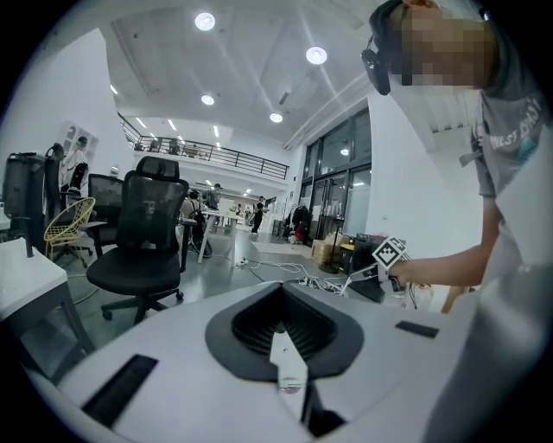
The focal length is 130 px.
Query: For the point at (206, 231) and the point at (246, 152), which is farther from the camera? Use a full sentence.
Result: In terms of distance to the camera, between the point at (206, 231) and the point at (246, 152) the larger belongs to the point at (246, 152).
Query: The point at (317, 223) — depth? Use a full sentence.
Result: From the lens, the point at (317, 223) is about 4.36 m away.
Query: Can you tell me which is farther away, the point at (254, 150) or the point at (288, 110)? Use a full sentence.
Result: Seen from the camera, of the point at (254, 150) and the point at (288, 110) the further one is the point at (254, 150).
Query: How far off is the point at (308, 275) from whoever took this picture? Use a full sentence.
Result: In camera coordinates, the point at (308, 275) has a depth of 2.04 m.
Query: For this image, determine the depth of the point at (282, 189). Use a full sentence.
Result: Looking through the camera, the point at (282, 189) is about 6.48 m away.
